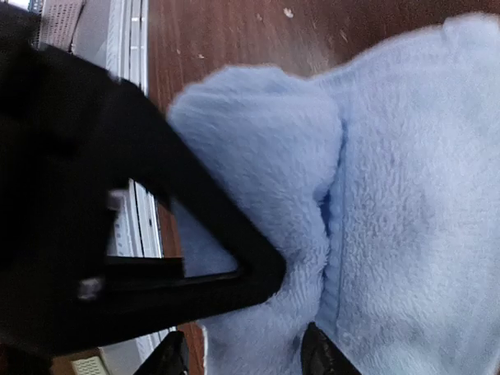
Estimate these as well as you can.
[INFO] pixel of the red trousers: no red trousers in view
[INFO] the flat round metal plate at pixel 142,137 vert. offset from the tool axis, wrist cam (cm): not in view
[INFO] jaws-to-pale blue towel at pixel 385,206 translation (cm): right by 5.2, up by 4.5, forward by 2.3
